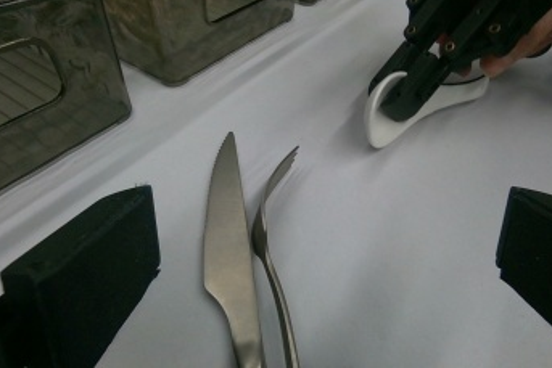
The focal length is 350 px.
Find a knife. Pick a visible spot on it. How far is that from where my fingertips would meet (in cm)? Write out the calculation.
Where the fingertips would meet: at (325, 198), depth ≈ 11.4 cm
Knife: at (229, 264), depth ≈ 15.3 cm
Ahead = object depth − fingertip depth = 15.3 − 11.4 = 3.9 cm
Right of the fingertips ≈ -3.9 cm
Down from the fingertips ≈ 3.2 cm
Straight-line distance = √(ahead² + right² + down²) = √(3.9² + (-3.9)² + 3.2²) = 6.4 cm
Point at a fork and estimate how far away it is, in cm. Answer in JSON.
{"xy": [259, 230], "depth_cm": 16.2}
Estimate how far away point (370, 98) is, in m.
0.203
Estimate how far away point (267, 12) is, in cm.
27.9
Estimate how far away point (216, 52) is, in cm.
25.0
